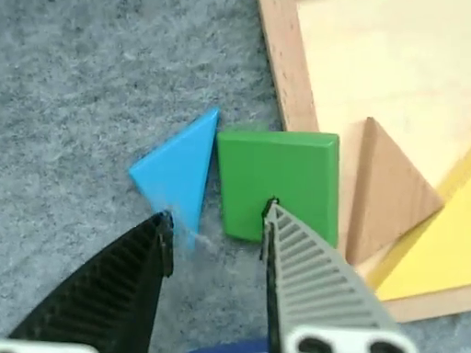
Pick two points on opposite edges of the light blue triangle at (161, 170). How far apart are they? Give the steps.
Actual span ~ 2.4 cm
Edges: (132, 165), (207, 178)
Apparent span = sqrt((207 - 132)**2 + (178 - 165)**2) = 76 px
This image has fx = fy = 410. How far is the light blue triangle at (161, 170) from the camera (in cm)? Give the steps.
Depth = focal length * actual span / apparent span = 410 * 2.4 / 76 = 12.9 cm
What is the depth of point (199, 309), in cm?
15.1
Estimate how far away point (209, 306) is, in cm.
15.0
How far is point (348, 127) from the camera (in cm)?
12.8
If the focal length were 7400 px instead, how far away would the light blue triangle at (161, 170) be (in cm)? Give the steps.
Depth = focal length * actual span / apparent span = 7400 * 2.4 / 76 = 233.7 cm
